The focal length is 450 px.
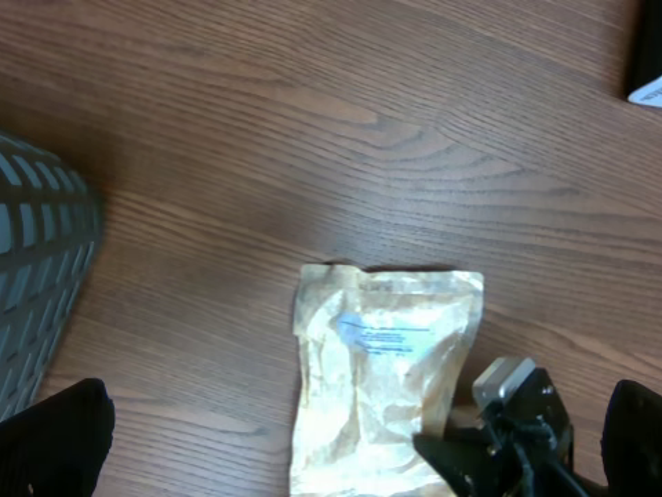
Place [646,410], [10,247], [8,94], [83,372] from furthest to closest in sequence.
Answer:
[83,372], [8,94], [10,247], [646,410]

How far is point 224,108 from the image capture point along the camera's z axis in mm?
357

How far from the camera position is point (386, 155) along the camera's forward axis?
0.370 meters

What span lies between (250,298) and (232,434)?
122mm

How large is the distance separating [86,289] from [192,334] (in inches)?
3.67

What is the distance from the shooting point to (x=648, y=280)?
398mm

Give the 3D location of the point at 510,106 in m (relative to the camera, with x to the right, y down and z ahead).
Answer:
(0.151, -0.118, 0.371)

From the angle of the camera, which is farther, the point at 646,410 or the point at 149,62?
the point at 149,62

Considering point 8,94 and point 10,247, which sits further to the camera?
point 8,94

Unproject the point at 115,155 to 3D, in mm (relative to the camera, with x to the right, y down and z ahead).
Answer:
(-171, -74, 357)

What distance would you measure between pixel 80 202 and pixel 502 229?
326 millimetres

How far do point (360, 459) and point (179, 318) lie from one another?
0.195 meters

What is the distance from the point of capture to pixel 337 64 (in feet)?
1.177

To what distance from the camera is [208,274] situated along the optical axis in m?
0.373

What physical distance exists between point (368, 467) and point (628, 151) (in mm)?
354

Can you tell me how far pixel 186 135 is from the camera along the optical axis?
0.358m

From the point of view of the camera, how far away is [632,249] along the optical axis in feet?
1.290

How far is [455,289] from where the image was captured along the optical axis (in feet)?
1.235

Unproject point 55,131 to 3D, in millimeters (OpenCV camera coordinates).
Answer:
(-215, -91, 352)

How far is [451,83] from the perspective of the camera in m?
0.366

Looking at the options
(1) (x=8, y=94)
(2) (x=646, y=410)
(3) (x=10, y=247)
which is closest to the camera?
(2) (x=646, y=410)

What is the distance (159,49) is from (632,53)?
39.0 centimetres

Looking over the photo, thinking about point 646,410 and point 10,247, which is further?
point 10,247
